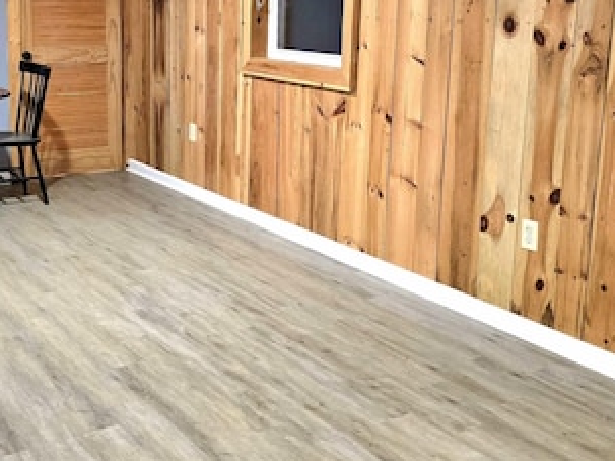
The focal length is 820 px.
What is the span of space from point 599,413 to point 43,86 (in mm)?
3897

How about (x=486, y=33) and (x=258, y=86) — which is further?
(x=258, y=86)

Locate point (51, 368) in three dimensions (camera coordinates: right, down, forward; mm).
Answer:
(-989, 529, 3172)

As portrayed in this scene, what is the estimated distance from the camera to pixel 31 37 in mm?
5859

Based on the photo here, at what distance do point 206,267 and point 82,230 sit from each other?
99 cm

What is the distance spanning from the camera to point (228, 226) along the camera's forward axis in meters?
5.18

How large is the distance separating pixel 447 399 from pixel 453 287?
37.8 inches

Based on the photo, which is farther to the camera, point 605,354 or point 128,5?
point 128,5

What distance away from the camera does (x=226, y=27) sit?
5.23 meters

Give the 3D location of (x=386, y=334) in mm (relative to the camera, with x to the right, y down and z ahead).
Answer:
(336, 441, 3680)

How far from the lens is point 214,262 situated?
4487 mm

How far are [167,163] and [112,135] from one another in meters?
0.69

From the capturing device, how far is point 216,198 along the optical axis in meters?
5.61

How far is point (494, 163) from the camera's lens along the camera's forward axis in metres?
3.69

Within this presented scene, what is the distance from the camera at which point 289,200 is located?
4.97m

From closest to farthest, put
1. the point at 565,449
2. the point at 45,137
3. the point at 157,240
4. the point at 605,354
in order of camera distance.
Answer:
the point at 565,449, the point at 605,354, the point at 157,240, the point at 45,137

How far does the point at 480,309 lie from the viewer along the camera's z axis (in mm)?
3889

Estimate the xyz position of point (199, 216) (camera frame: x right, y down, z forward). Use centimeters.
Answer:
(-71, -10, 537)

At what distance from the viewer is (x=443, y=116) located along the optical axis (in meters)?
3.88

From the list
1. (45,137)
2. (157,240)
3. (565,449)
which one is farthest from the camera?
(45,137)

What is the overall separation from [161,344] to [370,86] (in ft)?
5.70

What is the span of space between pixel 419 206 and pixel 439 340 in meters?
0.74

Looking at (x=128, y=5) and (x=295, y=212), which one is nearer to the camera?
(x=295, y=212)
